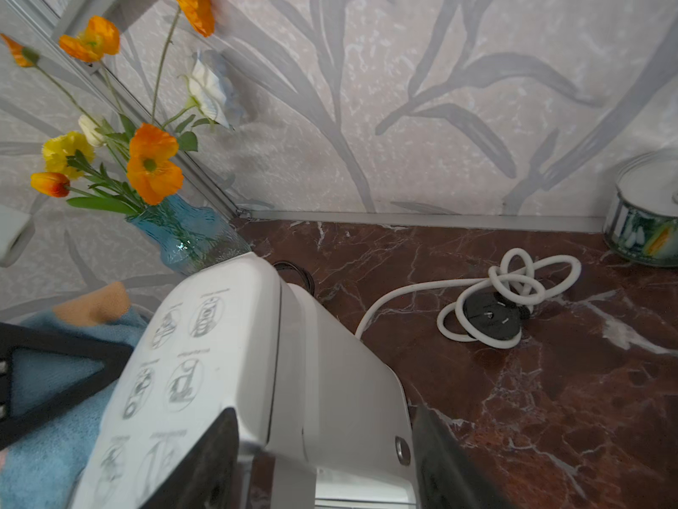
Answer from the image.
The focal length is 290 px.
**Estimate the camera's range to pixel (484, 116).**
0.311 meters

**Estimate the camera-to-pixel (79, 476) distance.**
0.158 meters

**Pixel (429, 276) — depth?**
0.373 meters

